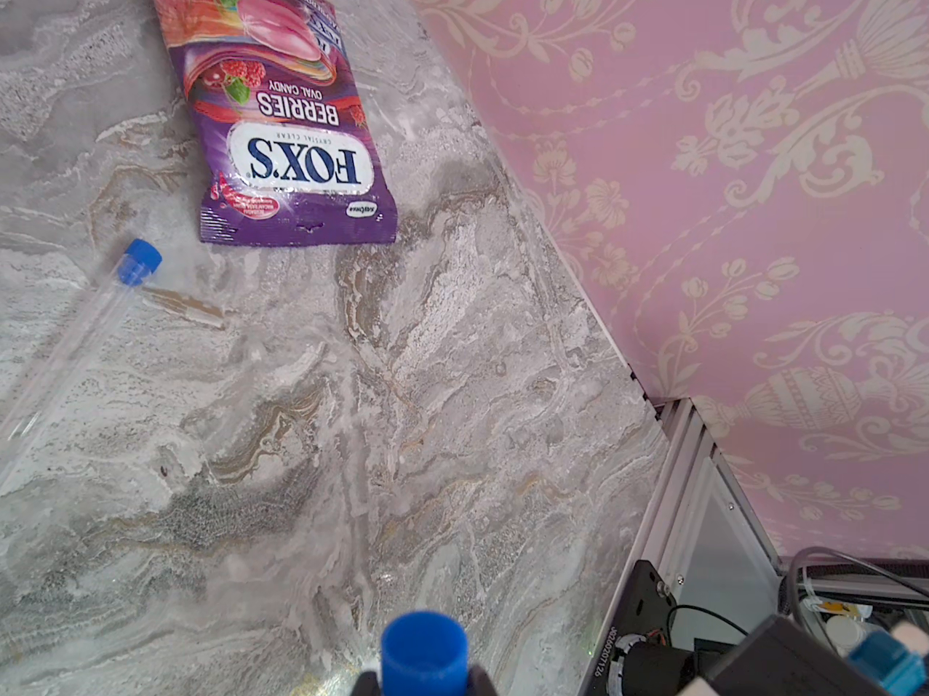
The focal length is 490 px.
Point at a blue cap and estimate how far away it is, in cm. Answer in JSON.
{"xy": [422, 641], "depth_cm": 8.6}
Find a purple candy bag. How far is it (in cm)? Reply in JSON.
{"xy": [252, 41], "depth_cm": 27.9}
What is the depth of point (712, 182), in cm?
44.9
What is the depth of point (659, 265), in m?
0.523
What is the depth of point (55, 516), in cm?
22.6
